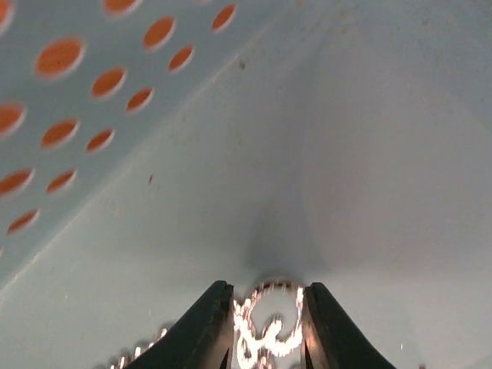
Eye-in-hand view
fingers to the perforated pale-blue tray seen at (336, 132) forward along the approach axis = 3.4 centimeters.
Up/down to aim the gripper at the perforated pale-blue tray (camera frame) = Up.
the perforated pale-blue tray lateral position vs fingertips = 2.1 centimeters to the right.
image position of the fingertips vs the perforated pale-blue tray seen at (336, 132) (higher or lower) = Lower.
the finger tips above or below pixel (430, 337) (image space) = Above.
